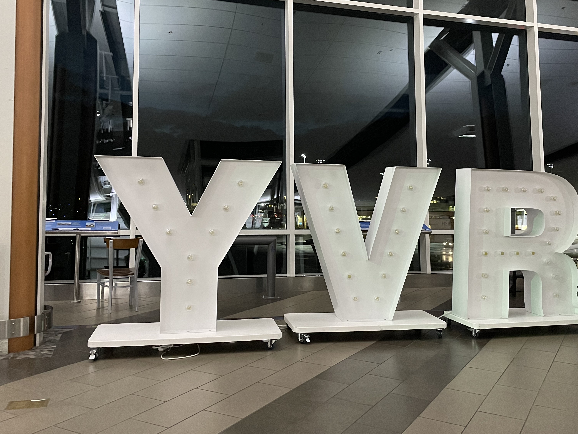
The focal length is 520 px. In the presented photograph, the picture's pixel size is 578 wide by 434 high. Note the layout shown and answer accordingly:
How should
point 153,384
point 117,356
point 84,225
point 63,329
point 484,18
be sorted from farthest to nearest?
point 484,18 → point 84,225 → point 63,329 → point 117,356 → point 153,384

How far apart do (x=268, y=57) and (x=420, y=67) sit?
2.27 m

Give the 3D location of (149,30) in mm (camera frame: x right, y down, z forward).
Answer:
(-1871, -2523, 7000)

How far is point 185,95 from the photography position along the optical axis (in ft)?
23.1

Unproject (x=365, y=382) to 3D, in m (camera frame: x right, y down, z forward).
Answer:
(0.49, 1.07, 3.36)

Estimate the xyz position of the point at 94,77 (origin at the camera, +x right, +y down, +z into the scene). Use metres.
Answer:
(-2.53, -1.83, 6.83)

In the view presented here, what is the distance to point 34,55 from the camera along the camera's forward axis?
422 cm

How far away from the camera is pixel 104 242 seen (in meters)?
6.75

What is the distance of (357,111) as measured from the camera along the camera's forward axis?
751 centimetres

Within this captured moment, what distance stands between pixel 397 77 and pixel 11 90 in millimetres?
5342

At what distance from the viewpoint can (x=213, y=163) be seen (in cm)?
707

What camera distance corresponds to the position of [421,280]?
747cm

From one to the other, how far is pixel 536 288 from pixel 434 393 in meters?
2.24

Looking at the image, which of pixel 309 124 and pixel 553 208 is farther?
pixel 309 124

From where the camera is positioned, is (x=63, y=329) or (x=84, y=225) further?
(x=84, y=225)

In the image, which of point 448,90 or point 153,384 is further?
point 448,90

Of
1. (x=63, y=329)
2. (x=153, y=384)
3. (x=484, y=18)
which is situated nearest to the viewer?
(x=153, y=384)

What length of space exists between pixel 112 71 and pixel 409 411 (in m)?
5.83

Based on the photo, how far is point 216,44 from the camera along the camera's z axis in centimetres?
717

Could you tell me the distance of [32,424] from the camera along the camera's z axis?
9.06 feet

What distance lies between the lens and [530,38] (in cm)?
796

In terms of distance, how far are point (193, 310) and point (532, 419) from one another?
8.25 ft

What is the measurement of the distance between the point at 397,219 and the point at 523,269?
128 cm
